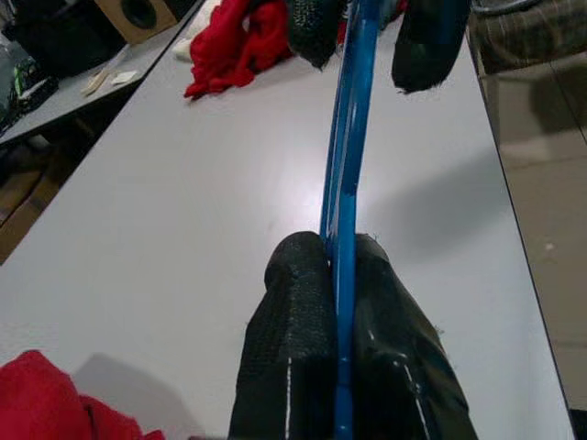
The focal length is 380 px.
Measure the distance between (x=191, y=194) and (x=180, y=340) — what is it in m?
0.192

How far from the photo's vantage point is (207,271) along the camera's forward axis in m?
0.352

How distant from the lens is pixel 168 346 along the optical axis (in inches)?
12.36

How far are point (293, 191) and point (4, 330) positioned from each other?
0.385 metres

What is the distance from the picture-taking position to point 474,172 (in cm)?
29.5

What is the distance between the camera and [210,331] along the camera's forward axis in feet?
1.005

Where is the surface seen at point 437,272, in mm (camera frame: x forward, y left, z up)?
(254, -96, -36)

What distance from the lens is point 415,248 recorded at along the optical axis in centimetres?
27.3

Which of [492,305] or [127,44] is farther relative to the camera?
[127,44]

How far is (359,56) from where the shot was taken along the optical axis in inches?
3.41

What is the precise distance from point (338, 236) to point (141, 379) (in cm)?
29.5

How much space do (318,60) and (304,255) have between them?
58 mm

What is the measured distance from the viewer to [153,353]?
316 millimetres

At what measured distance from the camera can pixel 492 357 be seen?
0.210 meters

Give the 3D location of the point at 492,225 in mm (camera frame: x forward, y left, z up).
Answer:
(261, -137, -3)

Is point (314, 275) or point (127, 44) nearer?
point (314, 275)

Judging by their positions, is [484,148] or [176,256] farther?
[176,256]
